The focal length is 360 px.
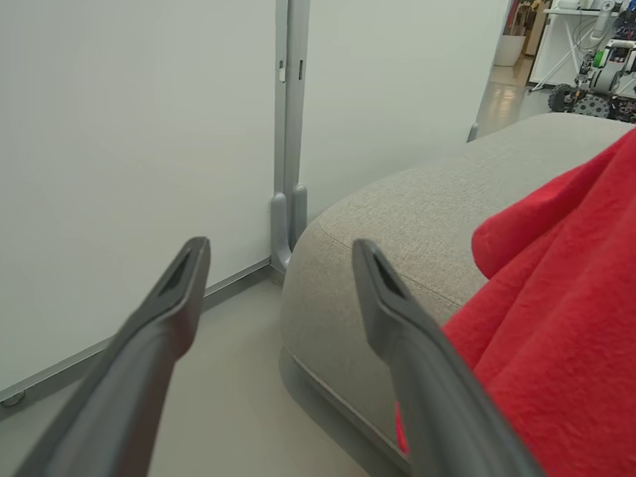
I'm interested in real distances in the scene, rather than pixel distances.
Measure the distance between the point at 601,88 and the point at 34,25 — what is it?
3.148 metres

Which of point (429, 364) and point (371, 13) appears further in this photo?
point (371, 13)

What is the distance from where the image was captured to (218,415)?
0.571 metres

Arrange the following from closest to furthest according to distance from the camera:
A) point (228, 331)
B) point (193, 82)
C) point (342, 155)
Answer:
point (193, 82)
point (228, 331)
point (342, 155)

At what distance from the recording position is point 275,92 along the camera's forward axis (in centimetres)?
65.4

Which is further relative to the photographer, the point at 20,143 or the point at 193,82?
the point at 193,82

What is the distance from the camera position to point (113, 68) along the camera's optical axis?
1.395 ft

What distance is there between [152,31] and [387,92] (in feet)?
2.027

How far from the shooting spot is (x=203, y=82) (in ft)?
1.744

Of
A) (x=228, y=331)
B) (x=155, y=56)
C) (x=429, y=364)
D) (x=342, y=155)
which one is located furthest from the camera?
(x=342, y=155)

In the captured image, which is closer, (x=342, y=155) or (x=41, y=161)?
(x=41, y=161)

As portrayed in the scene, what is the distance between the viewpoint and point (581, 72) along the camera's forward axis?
2568 millimetres

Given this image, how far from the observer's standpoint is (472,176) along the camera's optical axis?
569 mm

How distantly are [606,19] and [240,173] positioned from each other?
10.445 feet

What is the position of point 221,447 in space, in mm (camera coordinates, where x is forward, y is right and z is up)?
(529, -144, -318)

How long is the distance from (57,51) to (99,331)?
1.408 ft

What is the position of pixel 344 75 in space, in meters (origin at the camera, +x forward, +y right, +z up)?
(0.768, 0.057, 0.349)

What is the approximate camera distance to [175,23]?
0.463m

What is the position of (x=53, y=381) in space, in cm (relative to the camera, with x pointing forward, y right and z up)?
(57.3, -46.5, -25.6)

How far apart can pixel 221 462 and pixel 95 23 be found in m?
0.615

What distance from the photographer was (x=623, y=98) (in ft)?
7.987

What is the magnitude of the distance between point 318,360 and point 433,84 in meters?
0.897

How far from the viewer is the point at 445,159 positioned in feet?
2.206
